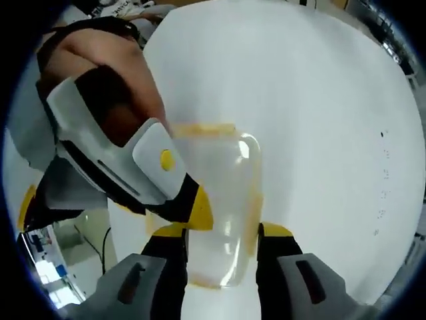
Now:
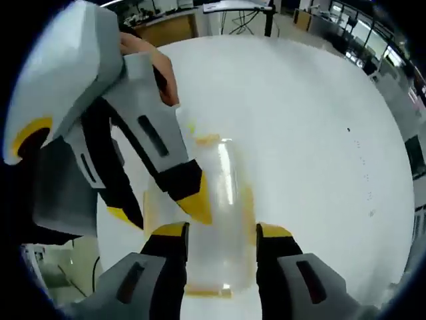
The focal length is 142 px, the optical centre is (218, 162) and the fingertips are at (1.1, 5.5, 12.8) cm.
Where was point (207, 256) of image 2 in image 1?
[210, 249]
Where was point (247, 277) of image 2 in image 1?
[248, 271]
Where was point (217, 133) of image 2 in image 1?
[233, 122]
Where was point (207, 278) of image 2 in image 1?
[209, 270]
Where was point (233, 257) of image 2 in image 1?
[236, 251]
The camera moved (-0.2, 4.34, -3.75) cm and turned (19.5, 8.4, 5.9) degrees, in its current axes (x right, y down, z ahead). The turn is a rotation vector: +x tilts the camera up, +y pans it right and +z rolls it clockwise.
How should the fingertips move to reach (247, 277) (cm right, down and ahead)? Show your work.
In image 1: (248, 271)
Lens distortion: noticeable, but triangulation still works here
Without the rotation = (248, 271) rotated by (-19.5, -8.4, -5.9) degrees = (253, 369)
Parallax in y = 369 − 277 = 92 px
Pixels from centre = 369 − 162 = 207 px
Depth = (focal length × move down − pixels from centre × move ahead) ÷ parallax = (142 × 4.34 − 207 × (-3.75)) ÷ 92 = (616.28 − (-776.25)) ÷ 92 = 1392.53 ÷ 92 = 15.1 cm
Right of the camera ≈ 4.2 cm
Down from the camera ≈ 16.6 cm
Offset = (right, down, depth) − fingertips = (4.2, 16.6, 15.1) − (1.1, 5.5, 12.8) = (3.1, 11.1, 2.3) cm
Between the fingers? no
